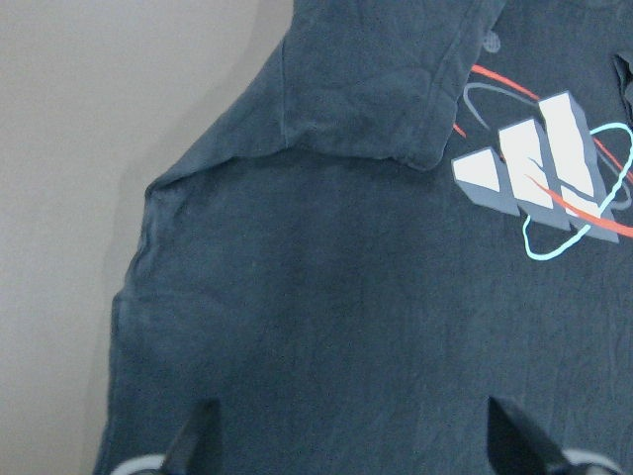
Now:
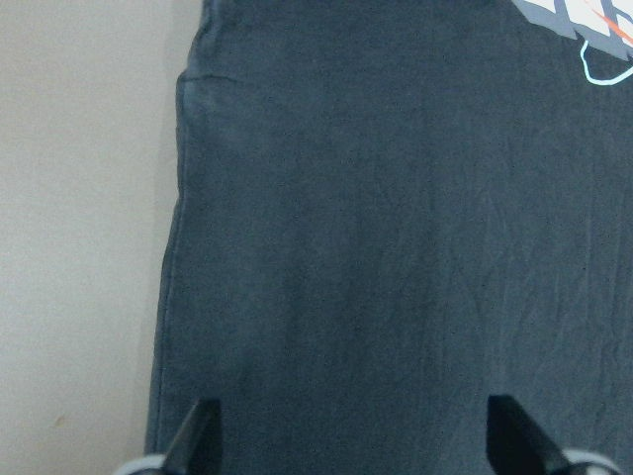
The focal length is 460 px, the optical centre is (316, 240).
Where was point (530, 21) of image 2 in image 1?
[474, 202]
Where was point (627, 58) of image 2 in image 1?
[569, 228]
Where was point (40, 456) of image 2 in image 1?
out of view
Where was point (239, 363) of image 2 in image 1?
out of view
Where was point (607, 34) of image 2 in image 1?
[550, 206]
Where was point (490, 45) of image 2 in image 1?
[432, 230]
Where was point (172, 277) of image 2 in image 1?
out of view
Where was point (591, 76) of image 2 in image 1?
[532, 251]
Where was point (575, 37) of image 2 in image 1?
[518, 213]
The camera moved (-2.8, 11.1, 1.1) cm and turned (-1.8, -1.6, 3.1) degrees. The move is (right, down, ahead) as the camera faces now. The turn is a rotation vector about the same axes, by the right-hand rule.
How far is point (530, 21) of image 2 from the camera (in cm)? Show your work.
Same point in image 1: (474, 202)
Lens distortion: small
Without the rotation = (474, 202) rotated by (1.8, 1.6, -3.1) degrees = (486, 178)
Shift in y = 178 − 21 = 157 px
Pixels from centre = 178 − 240 = -62 px
Depth = (focal length × move down − pixels from centre × move ahead) ÷ shift = (460 × 11.1 − (-62) × 1.1) ÷ 157 = (5106 − (-68.2)) ÷ 157 = 5174.2 ÷ 157 = 33.0 cm
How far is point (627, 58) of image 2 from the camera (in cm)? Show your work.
Same point in image 1: (569, 228)
Lens distortion: small
Without the rotation = (569, 228) rotated by (1.8, 1.6, -3.1) degrees = (585, 199)
Shift in y = 199 − 58 = 141 px
Pixels from centre = 199 − 240 = -41 px
Depth = (focal length × move down − pixels from centre × move ahead) ÷ shift = (460 × 11.1 − (-41) × 1.1) ÷ 141 = (5106 − (-45.1)) ÷ 141 = 5151.1 ÷ 141 = 36.5 cm
